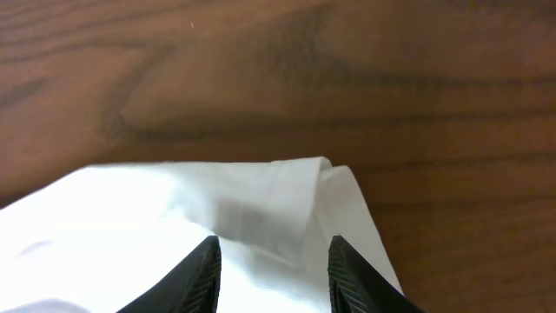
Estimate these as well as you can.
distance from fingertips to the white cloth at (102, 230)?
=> 8.7 cm
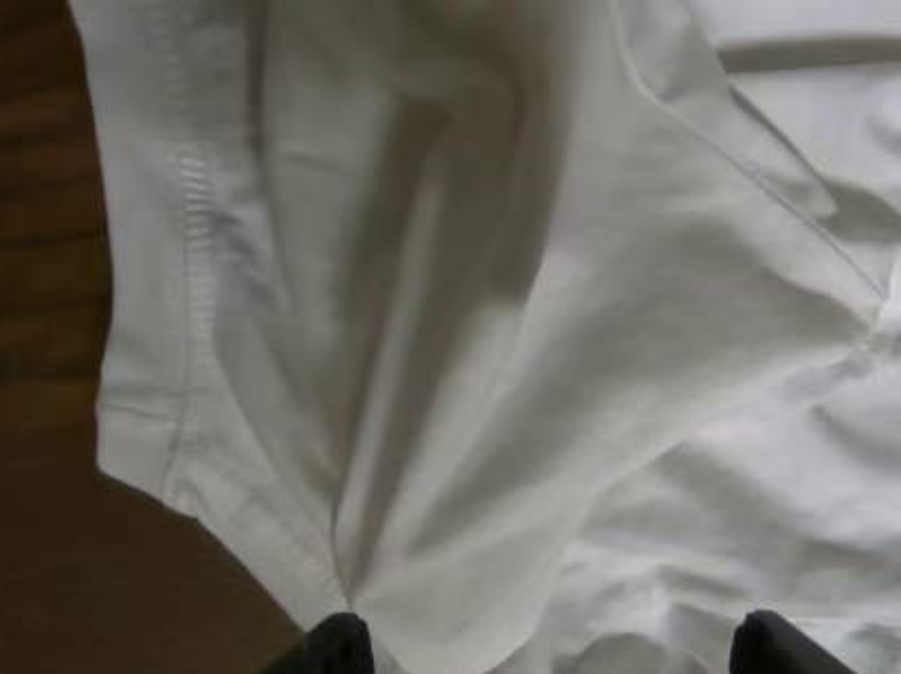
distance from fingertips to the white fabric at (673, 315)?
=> 9.4 cm
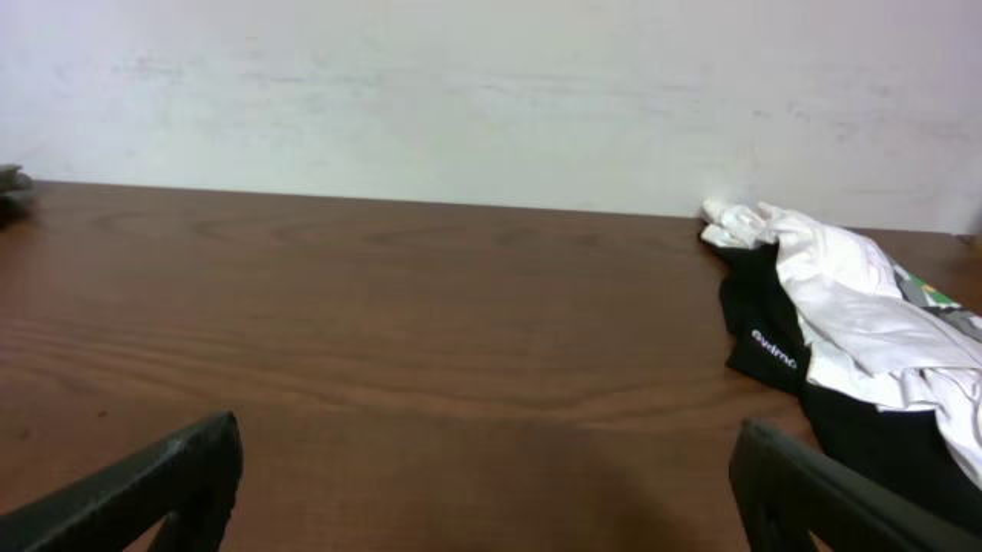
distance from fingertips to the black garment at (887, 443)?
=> 33.0 cm
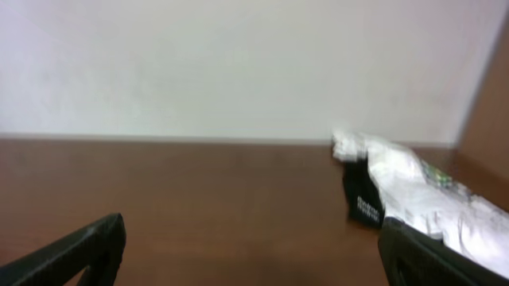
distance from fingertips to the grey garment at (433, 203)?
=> 39.0 cm
